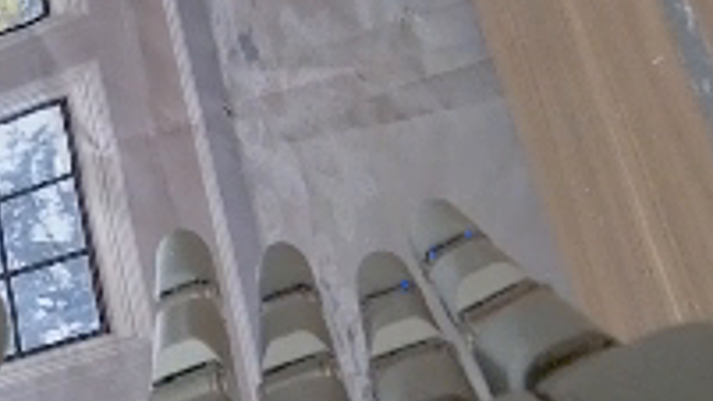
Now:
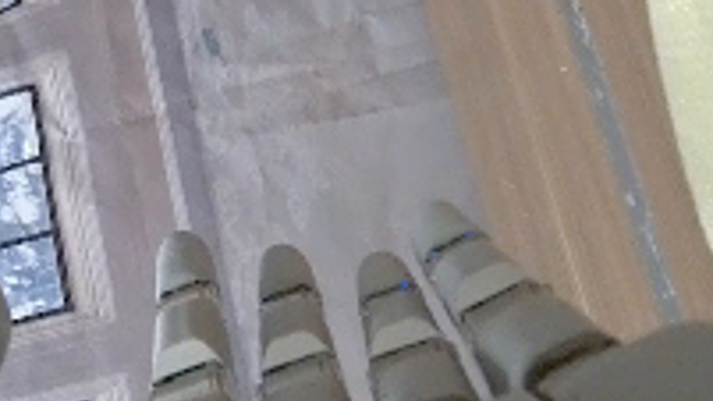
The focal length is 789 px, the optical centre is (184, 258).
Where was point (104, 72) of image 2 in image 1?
[136, 82]
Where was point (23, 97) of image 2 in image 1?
[53, 111]
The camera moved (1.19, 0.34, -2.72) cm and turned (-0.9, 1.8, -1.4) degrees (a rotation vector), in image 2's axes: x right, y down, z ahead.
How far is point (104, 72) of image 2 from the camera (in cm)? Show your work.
In image 1: (136, 82)
Lens distortion: small, but non-square pixels can throw off triangulation
Estimated depth: about 60.4 cm
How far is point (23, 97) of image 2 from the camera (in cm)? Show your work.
In image 1: (53, 111)
Lens distortion: small, but non-square pixels can throw off triangulation
Estimated depth: about 61.6 cm
